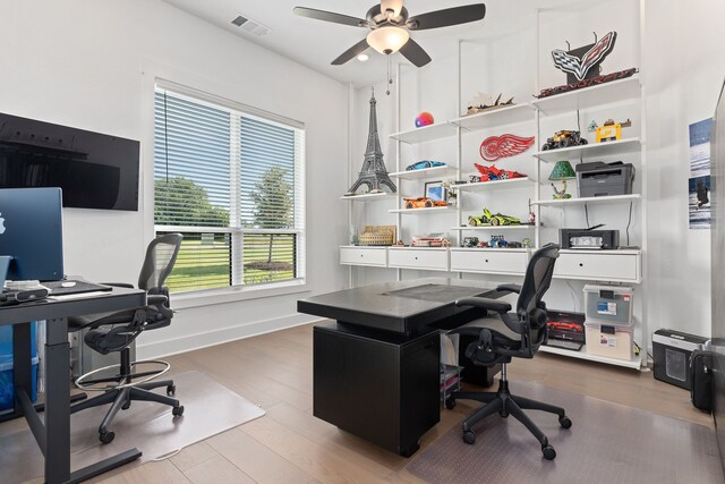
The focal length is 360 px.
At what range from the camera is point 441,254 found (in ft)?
12.7

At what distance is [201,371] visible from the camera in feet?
9.51

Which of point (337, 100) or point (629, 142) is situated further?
point (337, 100)

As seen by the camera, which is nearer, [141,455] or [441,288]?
[141,455]

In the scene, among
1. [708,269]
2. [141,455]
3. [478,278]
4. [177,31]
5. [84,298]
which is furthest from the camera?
[478,278]

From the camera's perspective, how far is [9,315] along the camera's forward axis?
1266 millimetres

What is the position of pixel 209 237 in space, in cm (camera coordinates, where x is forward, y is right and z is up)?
(369, -158, 5)

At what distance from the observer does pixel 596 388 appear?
2.57 meters

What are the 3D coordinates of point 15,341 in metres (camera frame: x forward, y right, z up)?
(2.02, -1.95, -0.56)

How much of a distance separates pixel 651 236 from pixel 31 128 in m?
4.93

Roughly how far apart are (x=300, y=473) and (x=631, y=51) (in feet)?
13.6

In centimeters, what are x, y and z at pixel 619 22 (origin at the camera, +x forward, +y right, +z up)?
(325, 232, 199)

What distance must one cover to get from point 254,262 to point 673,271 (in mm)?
3957

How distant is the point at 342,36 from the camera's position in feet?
12.7

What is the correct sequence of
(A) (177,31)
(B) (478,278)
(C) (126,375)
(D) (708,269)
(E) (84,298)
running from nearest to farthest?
(E) (84,298) → (C) (126,375) → (D) (708,269) → (A) (177,31) → (B) (478,278)

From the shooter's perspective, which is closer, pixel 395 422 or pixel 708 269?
pixel 395 422

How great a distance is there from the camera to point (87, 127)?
287 centimetres

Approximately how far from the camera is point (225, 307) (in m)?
3.75

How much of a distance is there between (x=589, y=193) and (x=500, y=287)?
52.5 inches

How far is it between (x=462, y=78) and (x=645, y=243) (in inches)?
101

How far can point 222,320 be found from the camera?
3.71 m

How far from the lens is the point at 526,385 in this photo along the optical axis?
2.60 m

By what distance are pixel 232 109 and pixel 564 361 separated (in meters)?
4.06
